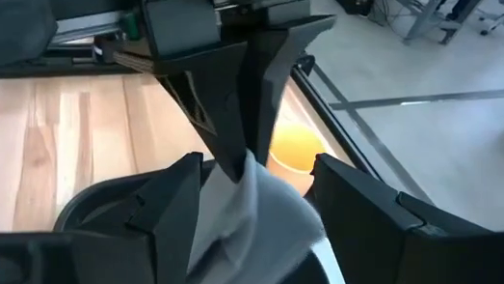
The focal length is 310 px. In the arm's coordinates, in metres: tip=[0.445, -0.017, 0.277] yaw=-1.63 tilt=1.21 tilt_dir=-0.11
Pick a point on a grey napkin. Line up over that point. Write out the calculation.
Grey napkin: at (260, 228)
Going straight down, the gripper lands at: (250, 209)
Error right in the image ~ 0.004 m
Error up in the image ~ -0.006 m
Image right, in the arm's axes = (cos(yaw), sin(yaw)) = (cos(-1.63), sin(-1.63)) = (-0.059, -0.998)
Image up, in the arm's axes = (-sin(yaw), cos(yaw)) = (0.998, -0.059)
Move = error right * image right + error up * image up = 0.004 * (-0.059, -0.998) + (-0.006) * (0.998, -0.059) = (-0.006, -0.004) m
Goal = tip + move = (0.445, -0.017) + (-0.006, -0.004) = (0.439, -0.021) m
Distance to move = sqrt((-0.006)**2 + (-0.004)**2) = 0.007 m
Lined up before moving (within 0.02 m)? 0.007 < 0.02, so yes
